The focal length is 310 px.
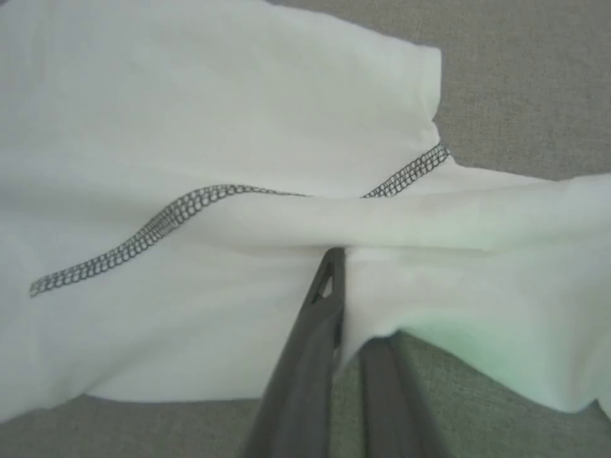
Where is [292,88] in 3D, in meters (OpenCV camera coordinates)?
(-0.006, -0.068, 0.151)

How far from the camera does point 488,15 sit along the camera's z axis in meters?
0.166

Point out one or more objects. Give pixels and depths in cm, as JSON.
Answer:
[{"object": "garment", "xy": [213, 95], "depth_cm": 16.2}]

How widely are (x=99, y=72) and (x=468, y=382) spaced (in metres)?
0.227

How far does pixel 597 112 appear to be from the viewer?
0.418ft

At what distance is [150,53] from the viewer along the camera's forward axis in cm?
16.6

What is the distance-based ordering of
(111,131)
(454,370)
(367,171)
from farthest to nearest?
(111,131)
(367,171)
(454,370)

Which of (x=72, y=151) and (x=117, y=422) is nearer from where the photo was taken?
(x=117, y=422)

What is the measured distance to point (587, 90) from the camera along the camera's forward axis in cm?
13.4

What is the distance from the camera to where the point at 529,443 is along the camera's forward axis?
98 millimetres

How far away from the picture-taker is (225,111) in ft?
0.523

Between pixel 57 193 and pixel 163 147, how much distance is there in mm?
52

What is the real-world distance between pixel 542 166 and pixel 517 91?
0.142 ft

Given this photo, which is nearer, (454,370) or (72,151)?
(454,370)

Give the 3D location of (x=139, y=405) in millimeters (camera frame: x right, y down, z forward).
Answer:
(-61, 64, 118)

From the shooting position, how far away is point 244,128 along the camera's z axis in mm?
156

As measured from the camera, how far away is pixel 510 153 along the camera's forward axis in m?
0.125

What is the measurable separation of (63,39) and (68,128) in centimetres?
5.4
